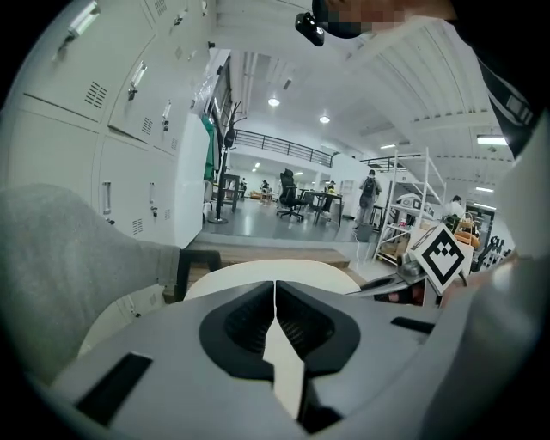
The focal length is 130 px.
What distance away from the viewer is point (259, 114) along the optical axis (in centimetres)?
551.3

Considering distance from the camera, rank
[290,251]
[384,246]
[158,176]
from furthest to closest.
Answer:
[384,246]
[290,251]
[158,176]

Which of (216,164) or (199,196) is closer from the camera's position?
(199,196)

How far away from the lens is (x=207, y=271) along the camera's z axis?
3.277 feet

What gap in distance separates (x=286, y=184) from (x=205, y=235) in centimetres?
208.4

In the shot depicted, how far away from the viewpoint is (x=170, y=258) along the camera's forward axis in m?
0.289

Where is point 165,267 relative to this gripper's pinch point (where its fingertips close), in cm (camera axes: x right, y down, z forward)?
(-30.7, 8.2, 17.1)

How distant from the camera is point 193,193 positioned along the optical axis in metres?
1.005

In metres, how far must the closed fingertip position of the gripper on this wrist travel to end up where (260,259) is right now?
1.158

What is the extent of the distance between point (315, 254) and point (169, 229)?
58.08 inches

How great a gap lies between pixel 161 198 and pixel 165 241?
29.9 centimetres

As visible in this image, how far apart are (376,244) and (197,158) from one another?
119.25 inches

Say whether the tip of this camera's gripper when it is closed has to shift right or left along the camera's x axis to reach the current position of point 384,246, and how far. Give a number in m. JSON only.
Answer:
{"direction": "right", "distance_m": 2.048}

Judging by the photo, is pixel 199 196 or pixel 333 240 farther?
pixel 333 240

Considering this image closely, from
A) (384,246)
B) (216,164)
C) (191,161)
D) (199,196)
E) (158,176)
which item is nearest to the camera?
(158,176)

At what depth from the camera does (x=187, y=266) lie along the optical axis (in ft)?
1.059

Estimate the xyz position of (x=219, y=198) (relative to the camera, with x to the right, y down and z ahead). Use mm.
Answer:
(-816, -297, 1817)

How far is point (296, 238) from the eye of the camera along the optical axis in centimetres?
168.5

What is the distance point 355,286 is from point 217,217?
191.5cm

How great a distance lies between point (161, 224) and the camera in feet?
2.188

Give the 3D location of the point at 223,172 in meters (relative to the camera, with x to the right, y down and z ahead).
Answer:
(-0.763, -0.675, 1.776)

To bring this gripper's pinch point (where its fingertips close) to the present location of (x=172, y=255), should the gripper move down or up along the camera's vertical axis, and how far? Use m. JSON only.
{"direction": "down", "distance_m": 0.048}

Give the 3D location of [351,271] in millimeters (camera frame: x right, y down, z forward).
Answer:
(952, 658, 1418)

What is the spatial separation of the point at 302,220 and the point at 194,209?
2.406 meters

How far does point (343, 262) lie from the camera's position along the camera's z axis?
144.0 cm

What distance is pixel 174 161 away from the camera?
684 mm

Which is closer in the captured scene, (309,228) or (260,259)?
(260,259)
